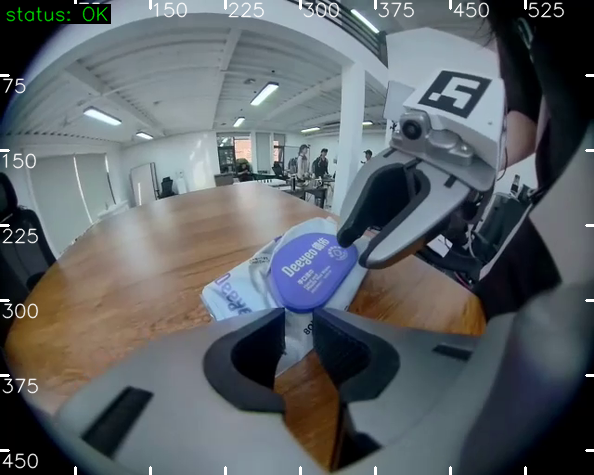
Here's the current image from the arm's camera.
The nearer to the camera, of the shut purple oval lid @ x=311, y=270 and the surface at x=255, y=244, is the shut purple oval lid @ x=311, y=270.
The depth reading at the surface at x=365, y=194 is 11.8 cm.
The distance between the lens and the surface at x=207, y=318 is 11.1 cm.
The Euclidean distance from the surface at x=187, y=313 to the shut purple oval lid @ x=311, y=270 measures 13.6 cm.
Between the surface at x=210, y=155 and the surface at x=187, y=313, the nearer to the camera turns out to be the surface at x=187, y=313.
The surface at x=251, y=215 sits 33.8 cm from the camera.
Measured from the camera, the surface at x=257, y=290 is 12.2 cm away.
